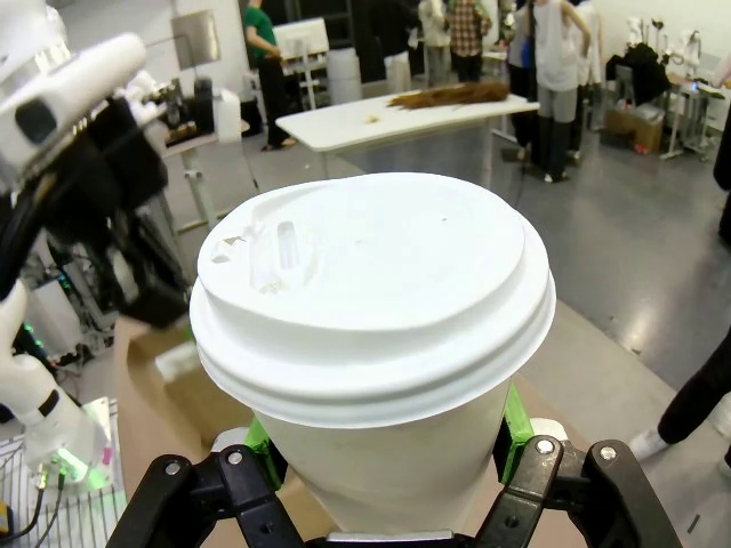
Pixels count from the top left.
Estimate the camera's range to the spot at pixel <112, 195>.
Answer:
around 0.20 m
Judging from the image, how far is the spot at pixel <295, 148> from the spot at pixel <302, 91>?
Answer:
around 1.16 m
Give the depth of the spot at pixel <127, 120> relative to the camera.
Answer:
around 0.20 m
Say which is more distant from the camera: the spot at pixel <644, 247> or the spot at pixel <295, 148>.
Answer:
the spot at pixel <295, 148>
